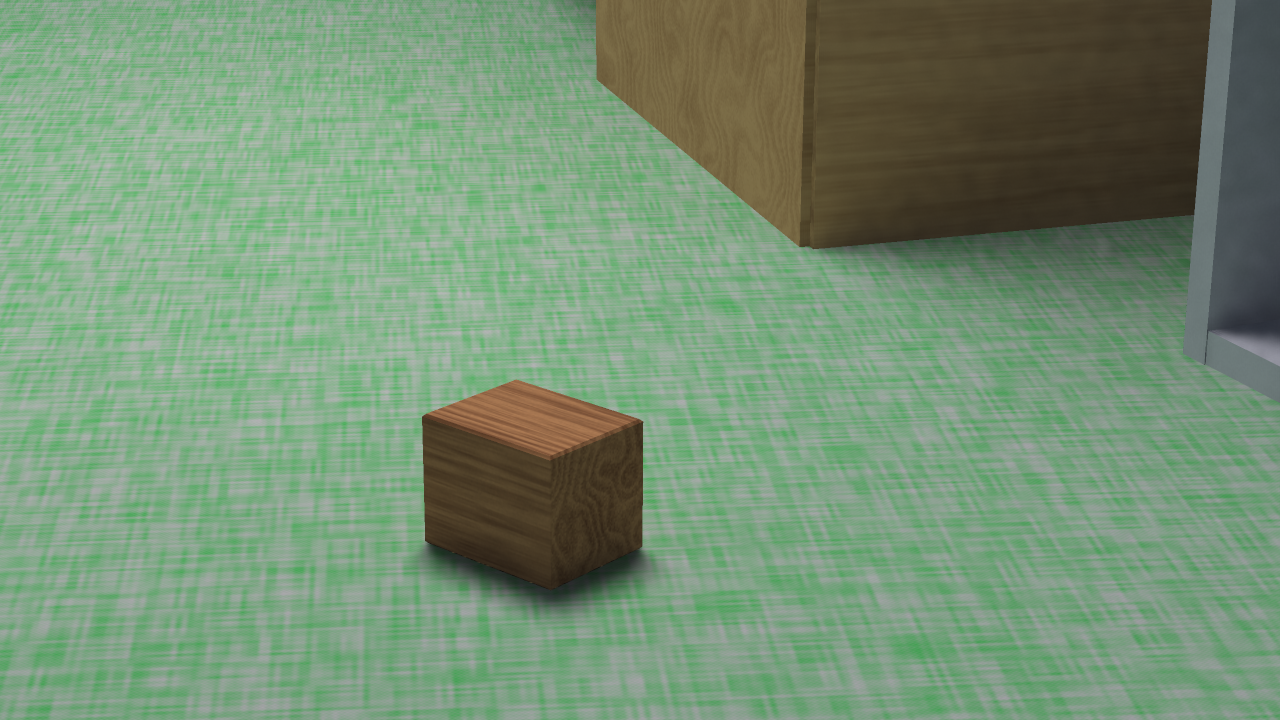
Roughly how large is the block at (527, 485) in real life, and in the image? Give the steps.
Physical span ≈ 5.4 cm
Edges: (424, 485), (642, 485)
Span in the image = 642 - 424 = 218 px
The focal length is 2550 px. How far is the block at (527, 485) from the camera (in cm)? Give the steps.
Distance from the camera = focal length · physical span / span in the image = 2550 · 5.4 / 218 = 63.2 cm
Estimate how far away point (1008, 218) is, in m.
0.891
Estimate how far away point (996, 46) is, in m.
0.867
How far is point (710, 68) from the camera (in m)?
0.948
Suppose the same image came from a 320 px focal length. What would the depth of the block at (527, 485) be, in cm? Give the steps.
Distance from the camera = focal length · physical span / span in the image = 320 · 5.4 / 218 = 7.9 cm
